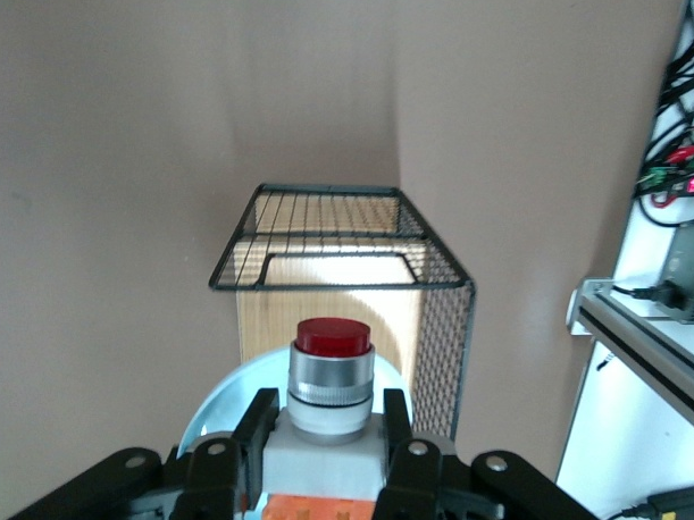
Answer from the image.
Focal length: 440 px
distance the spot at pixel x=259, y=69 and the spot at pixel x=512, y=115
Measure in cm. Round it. About 27 centimeters apart.
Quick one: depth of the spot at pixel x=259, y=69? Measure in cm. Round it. 44 centimeters from the camera.
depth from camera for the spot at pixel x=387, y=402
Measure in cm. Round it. The spot at pixel x=387, y=402 sits about 15 centimeters away.
